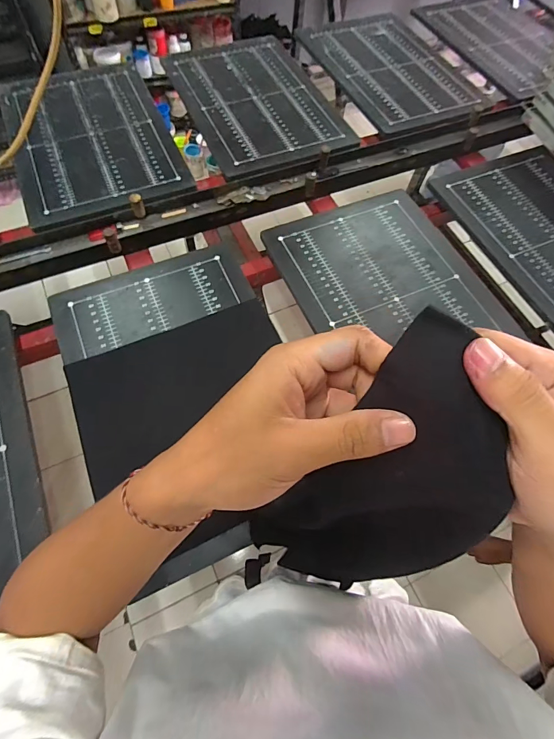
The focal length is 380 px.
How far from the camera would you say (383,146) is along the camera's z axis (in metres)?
0.971

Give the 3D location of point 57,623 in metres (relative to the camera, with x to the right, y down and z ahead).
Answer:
(-0.156, 0.180, 0.266)

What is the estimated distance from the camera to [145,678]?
0.315 metres

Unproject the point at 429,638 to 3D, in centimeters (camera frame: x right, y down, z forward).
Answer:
(13.4, 23.9, 34.2)

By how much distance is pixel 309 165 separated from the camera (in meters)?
0.934

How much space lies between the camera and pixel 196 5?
5.399 ft

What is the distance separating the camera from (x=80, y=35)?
1564mm

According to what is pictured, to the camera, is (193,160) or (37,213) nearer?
(37,213)

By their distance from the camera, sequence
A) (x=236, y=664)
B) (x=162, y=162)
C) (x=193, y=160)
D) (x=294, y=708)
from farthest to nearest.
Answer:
(x=193, y=160) → (x=162, y=162) → (x=236, y=664) → (x=294, y=708)

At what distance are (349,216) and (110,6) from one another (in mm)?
1585

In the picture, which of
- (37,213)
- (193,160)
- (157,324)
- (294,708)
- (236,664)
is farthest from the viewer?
(193,160)

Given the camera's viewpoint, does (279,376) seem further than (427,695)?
No

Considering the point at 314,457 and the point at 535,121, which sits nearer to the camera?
the point at 314,457

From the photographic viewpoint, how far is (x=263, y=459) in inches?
6.80

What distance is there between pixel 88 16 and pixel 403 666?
229.6 centimetres

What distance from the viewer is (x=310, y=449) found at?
0.562 feet

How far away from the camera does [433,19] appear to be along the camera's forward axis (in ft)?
4.217

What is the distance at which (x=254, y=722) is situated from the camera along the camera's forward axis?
263 millimetres

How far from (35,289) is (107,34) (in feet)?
3.835

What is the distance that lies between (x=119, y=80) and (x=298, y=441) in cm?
131.9

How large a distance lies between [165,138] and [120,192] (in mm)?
207

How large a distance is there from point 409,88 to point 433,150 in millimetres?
305

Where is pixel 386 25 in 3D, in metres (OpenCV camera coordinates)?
(0.370, -1.169, 1.263)
